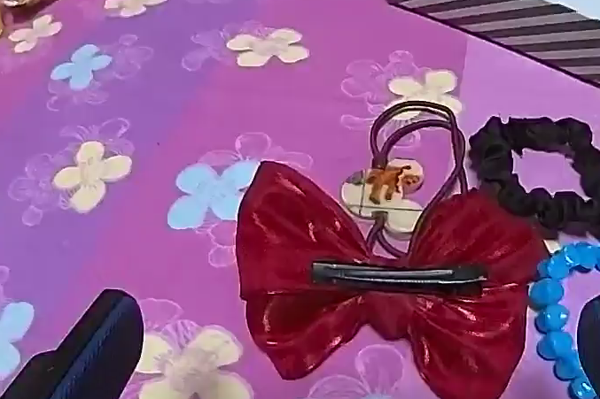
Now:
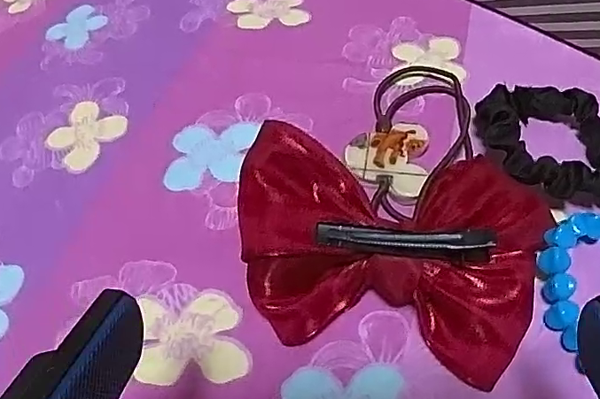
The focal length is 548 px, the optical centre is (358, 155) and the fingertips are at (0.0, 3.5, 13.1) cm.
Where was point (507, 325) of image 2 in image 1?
[499, 356]
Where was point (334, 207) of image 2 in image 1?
[330, 245]
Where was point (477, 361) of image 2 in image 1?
[470, 392]
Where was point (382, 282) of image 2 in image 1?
[377, 317]
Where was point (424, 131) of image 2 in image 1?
[420, 166]
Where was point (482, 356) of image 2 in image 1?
[475, 387]
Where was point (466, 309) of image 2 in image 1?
[459, 342]
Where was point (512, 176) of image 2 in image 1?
[506, 209]
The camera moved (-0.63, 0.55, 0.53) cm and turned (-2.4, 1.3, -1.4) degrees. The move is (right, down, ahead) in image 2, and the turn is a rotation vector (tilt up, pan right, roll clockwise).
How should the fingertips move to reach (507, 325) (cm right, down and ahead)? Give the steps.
Same point in image 1: (499, 356)
Lens distortion: large, but it mostly cancels out here
Corrected for the turn = (499, 356) rotated by (2.4, -1.3, 1.4) degrees = (479, 332)
Shift in x = 479 - 507 = -28 px
Pixels from centre = 479 - 358 = 121 px
Depth = (focal length * move right - pixels from centre * move ahead) / shift = (548 * (-0.63) - 121 * 0.53) / (-28) = (-345.24 - 64.13) / (-28) = -409.37 / (-28) = 14.6 cm
Right of the camera ≈ 4.2 cm
Down from the camera ≈ 4.8 cm
Offset = (right, down, depth) - fingertips = (4.2, 4.8, 14.6) - (0.0, 3.5, 13.1) = (4.2, 1.3, 1.5) cm
Would closing now pinch that exact spot? maybe
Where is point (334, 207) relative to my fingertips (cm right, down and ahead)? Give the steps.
Same point in image 1: (330, 245)
Lens distortion: small
Corrected for the turn = (330, 245) rotated by (2.4, -1.3, 1.4) degrees = (316, 221)
Shift in x = 316 - 334 = -18 px
Pixels from centre = 316 - 358 = -42 px
Depth = (focal length * move right - pixels from centre * move ahead) / shift = (548 * (-0.63) - (-42) * 0.53) / (-18) = (-345.24 - (-22.26)) / (-18) = -322.98 / (-18) = 17.9 cm
Right of the camera = (x - centre x) * depth / focal length = (334 - 358) * 17.9 / 548 = -0.8 cm
Down from the camera = (y - centre y) * depth / focal length = (207 - 155) * 17.9 / 548 = 1.7 cm
Offset = (right, down, depth) - fingertips = (-0.8, 1.7, 17.9) - (0.0, 3.5, 13.1) = (-0.8, -1.8, 4.8) cm
Would closing now pinch that exact spot? no
